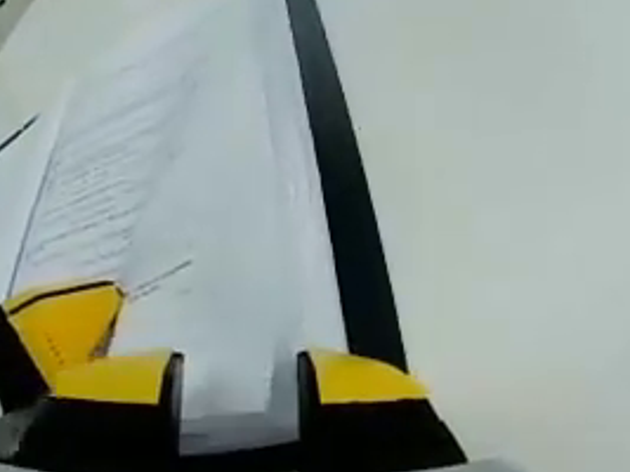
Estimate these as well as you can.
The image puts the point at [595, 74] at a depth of 14 centimetres.
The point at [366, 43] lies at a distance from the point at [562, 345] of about 15 centimetres.
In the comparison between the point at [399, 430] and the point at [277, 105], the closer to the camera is the point at [399, 430].
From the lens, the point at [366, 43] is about 21 centimetres away.
